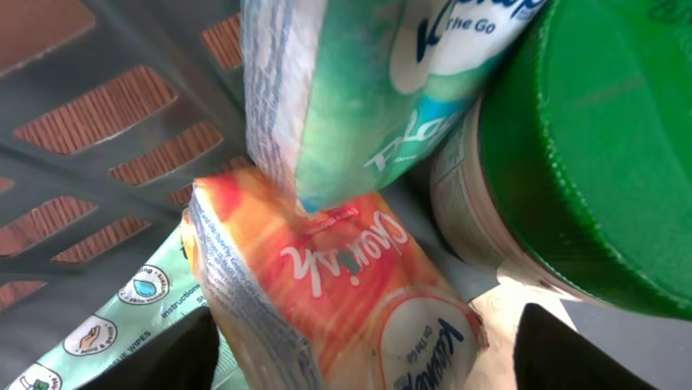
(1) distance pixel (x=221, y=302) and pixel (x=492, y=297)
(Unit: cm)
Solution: Approximately 8.7 centimeters.
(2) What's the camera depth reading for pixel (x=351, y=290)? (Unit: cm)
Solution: 8.4 centimeters, roughly.
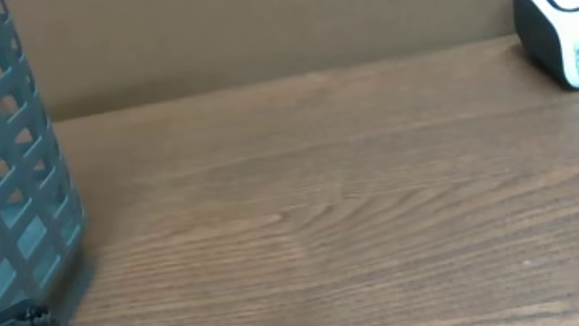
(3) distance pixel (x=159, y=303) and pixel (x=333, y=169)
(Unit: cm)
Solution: Approximately 16.7 centimeters.
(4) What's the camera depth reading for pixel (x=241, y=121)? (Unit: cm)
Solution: 56.3 centimeters, roughly.
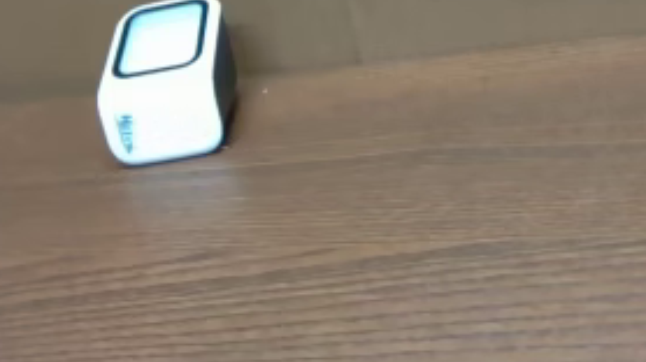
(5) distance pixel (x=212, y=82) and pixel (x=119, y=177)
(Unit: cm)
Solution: Approximately 10.1 centimeters.
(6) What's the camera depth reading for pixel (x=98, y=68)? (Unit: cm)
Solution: 73.3 centimeters, roughly.
